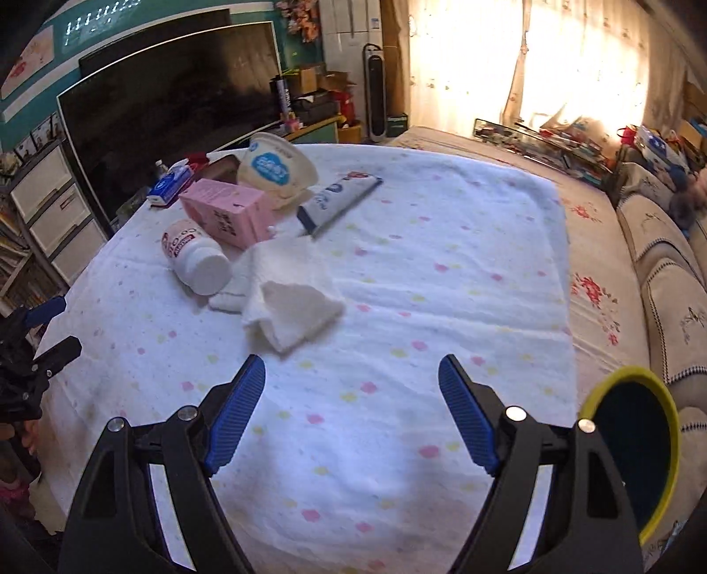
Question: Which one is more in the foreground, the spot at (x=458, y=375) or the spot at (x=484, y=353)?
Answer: The spot at (x=458, y=375).

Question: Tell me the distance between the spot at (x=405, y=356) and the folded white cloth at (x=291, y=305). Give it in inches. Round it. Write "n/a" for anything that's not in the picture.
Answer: About 3 inches.

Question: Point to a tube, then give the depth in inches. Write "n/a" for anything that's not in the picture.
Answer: (x=338, y=197), 10 inches

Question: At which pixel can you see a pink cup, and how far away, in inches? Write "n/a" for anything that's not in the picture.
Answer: n/a

